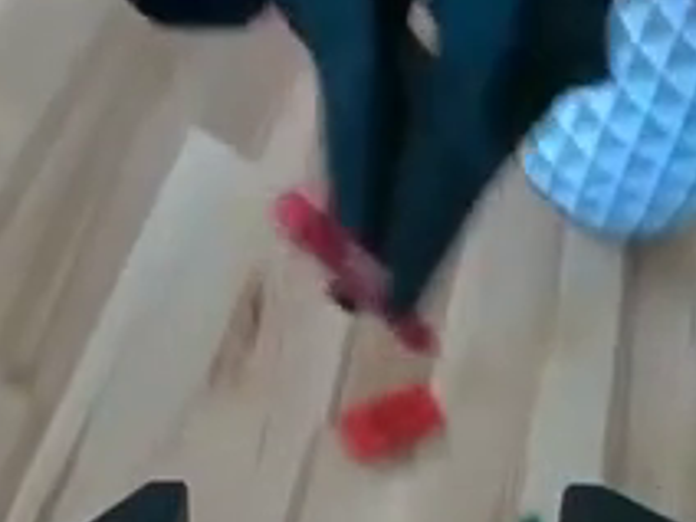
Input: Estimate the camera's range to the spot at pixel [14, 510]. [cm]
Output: 32.7 cm
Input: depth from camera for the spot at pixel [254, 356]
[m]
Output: 0.403 m
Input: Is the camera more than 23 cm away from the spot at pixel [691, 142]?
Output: yes
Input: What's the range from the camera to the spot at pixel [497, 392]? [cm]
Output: 45.5 cm
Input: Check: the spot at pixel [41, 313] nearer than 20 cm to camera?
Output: no
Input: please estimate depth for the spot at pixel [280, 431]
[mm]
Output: 391 mm
